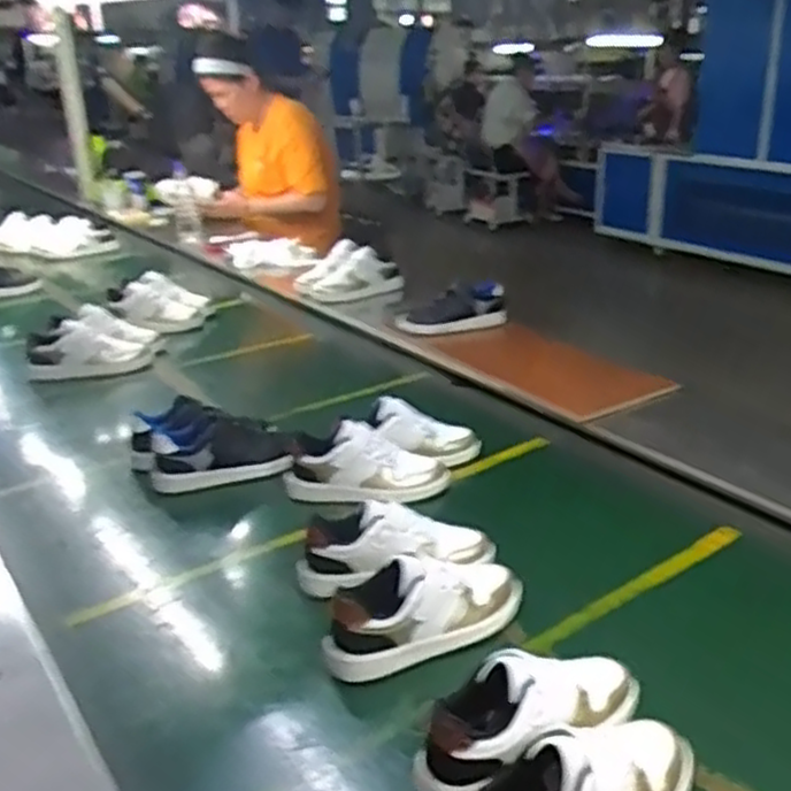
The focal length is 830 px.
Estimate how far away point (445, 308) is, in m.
1.635
